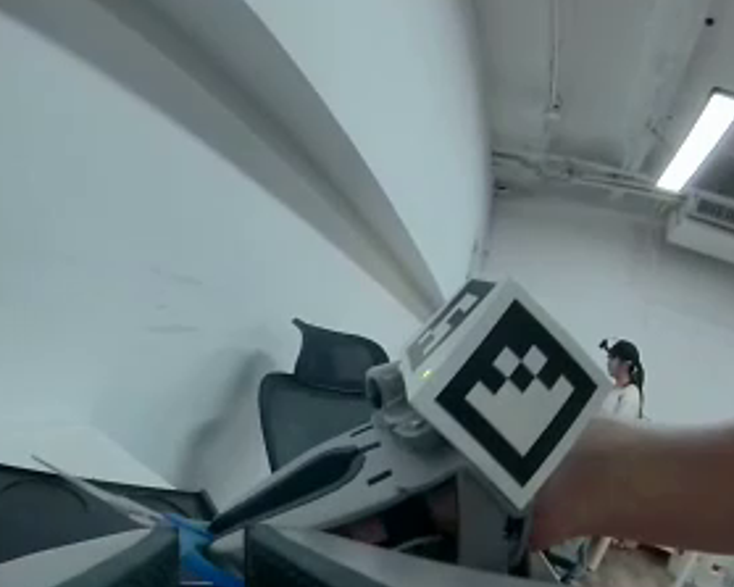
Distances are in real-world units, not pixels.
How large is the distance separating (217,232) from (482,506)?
0.738 meters

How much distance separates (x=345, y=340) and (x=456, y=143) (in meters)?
1.506

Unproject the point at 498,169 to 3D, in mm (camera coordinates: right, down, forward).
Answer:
(1394, -1269, 4311)

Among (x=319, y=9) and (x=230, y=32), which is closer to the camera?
(x=230, y=32)

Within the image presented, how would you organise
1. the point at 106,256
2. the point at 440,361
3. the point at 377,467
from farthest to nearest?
the point at 106,256 > the point at 377,467 > the point at 440,361

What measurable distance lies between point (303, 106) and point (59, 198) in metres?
0.526

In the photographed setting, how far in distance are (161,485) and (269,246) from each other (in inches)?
25.22

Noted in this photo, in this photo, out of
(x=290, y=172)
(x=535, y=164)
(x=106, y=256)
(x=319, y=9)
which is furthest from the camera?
(x=535, y=164)

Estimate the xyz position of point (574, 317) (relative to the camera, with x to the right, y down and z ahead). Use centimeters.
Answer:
(207.9, 19.8, 408.9)

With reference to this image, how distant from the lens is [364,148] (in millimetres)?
993

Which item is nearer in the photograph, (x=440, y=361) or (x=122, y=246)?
(x=440, y=361)

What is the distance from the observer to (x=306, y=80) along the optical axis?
69.9cm

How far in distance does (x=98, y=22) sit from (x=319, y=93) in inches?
16.49

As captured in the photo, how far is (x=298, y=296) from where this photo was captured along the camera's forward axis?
1.164 m

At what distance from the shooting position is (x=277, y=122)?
0.867 m

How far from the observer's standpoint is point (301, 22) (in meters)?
0.649

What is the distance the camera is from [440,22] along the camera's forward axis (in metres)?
1.591

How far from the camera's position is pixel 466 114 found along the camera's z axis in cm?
236.0

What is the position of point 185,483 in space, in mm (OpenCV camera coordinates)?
(-425, 476, 841)

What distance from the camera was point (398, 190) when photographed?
1315 millimetres

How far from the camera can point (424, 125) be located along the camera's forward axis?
150.9 centimetres

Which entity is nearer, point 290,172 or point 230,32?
point 230,32

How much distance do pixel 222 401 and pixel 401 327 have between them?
1677 mm
